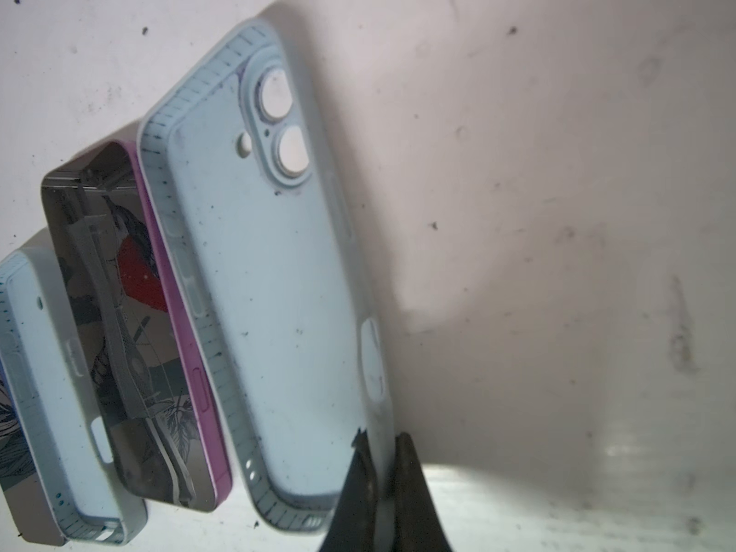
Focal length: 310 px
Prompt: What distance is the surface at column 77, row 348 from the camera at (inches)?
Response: Approx. 6.3in

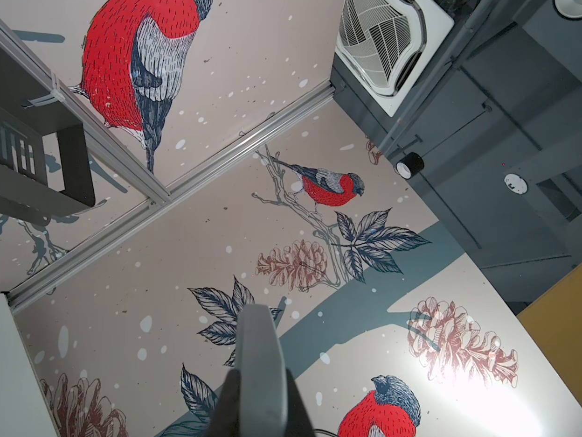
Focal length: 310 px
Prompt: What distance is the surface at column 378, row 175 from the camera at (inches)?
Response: Approx. 31.9in

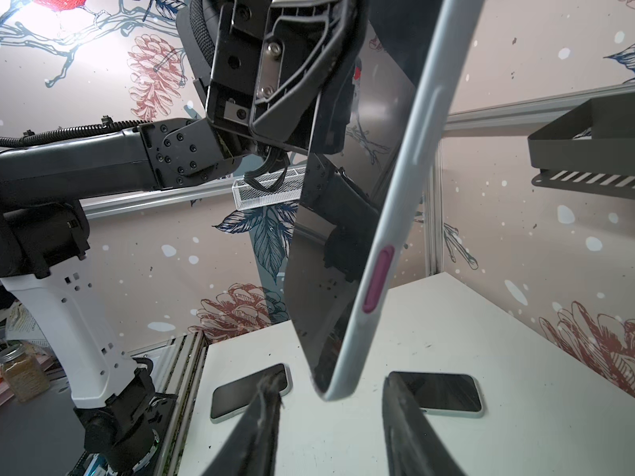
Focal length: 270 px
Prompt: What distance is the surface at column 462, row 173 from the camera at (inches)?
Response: Approx. 26.5in

